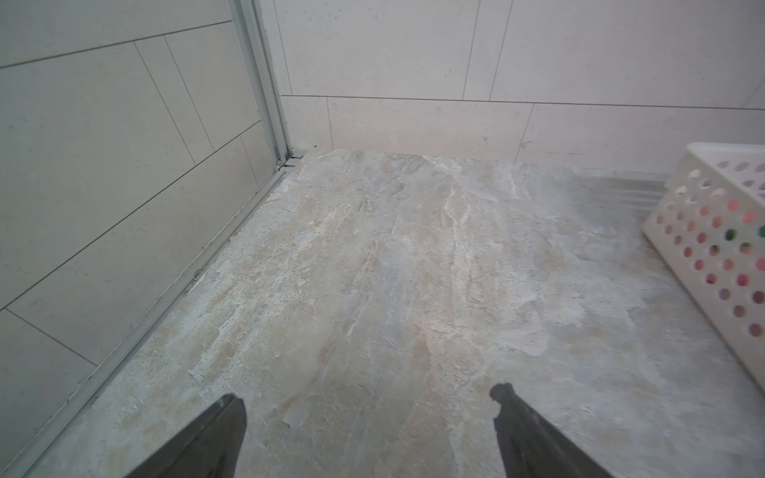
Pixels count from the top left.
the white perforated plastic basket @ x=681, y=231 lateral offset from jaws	Right by 26.8 cm
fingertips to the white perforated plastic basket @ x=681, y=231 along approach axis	15.1 cm
